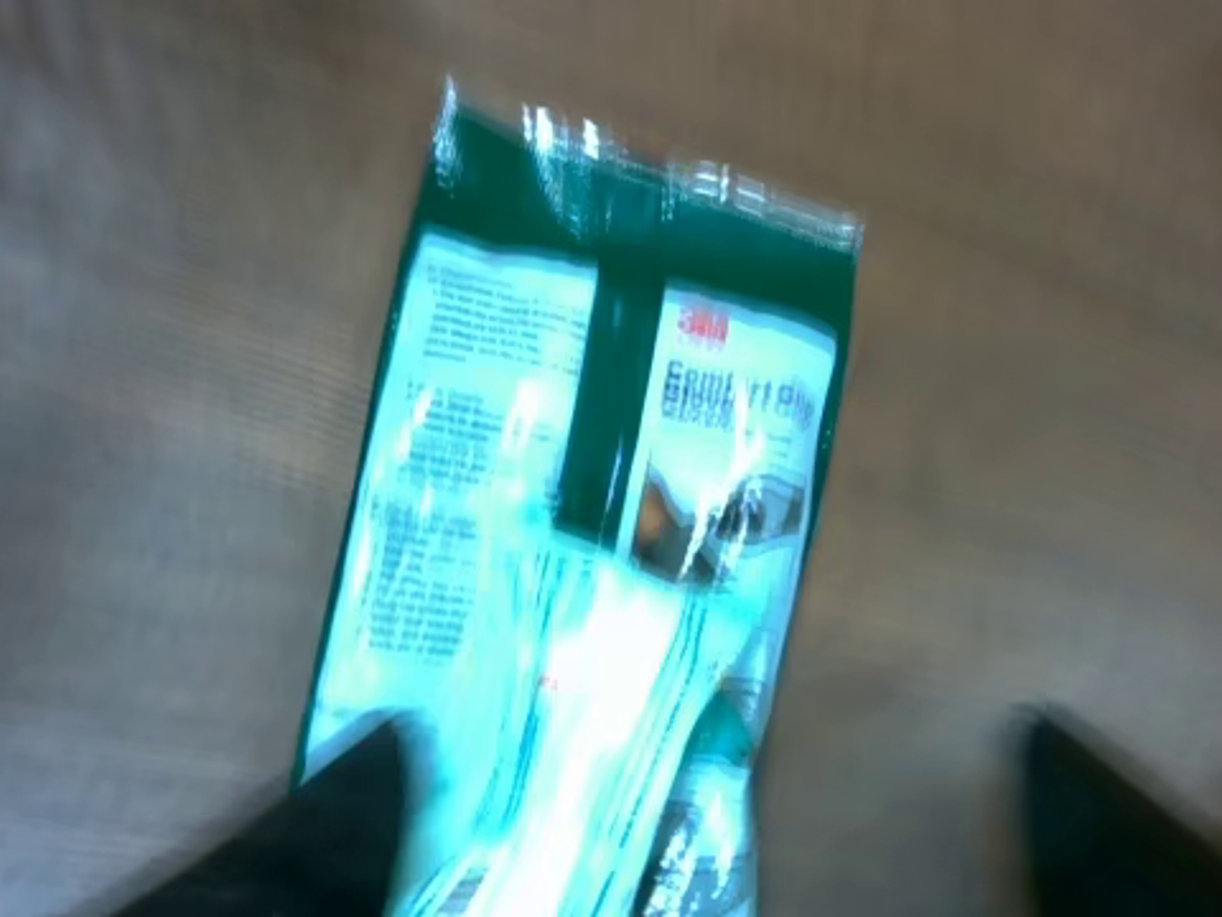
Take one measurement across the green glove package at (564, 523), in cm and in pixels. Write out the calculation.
Physical size ≈ 12.8 cm
Opposite edges: (358, 489), (802, 564)
Apparent size = √((802 − 358)² + (564 − 489)²) = 450 px
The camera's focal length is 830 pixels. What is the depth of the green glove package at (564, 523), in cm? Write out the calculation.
Depth = focal length × physical size / apparent size = 830 × 12.8 / 450 = 23.6 cm
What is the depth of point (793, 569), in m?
0.252
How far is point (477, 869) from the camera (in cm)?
21.3
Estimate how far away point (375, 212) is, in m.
0.240
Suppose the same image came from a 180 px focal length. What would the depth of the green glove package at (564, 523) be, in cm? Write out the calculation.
Depth = focal length × physical size / apparent size = 180 × 12.8 / 450 = 5.1 cm
